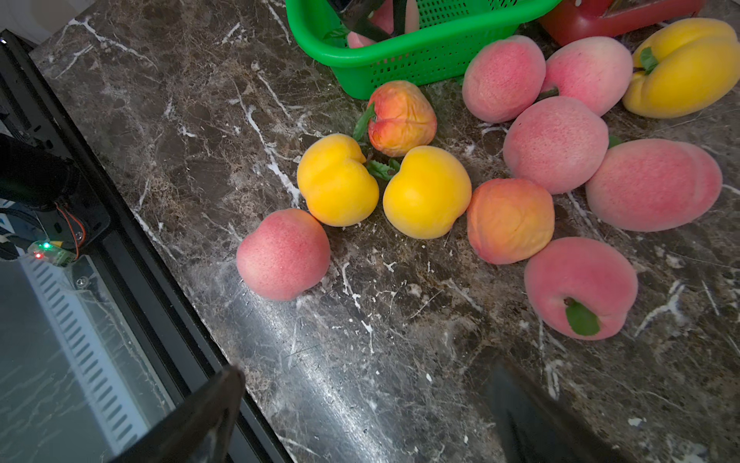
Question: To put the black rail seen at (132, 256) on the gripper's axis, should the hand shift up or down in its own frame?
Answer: Down.

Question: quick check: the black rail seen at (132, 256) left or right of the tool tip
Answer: left

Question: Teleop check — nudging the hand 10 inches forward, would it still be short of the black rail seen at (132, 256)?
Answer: No.

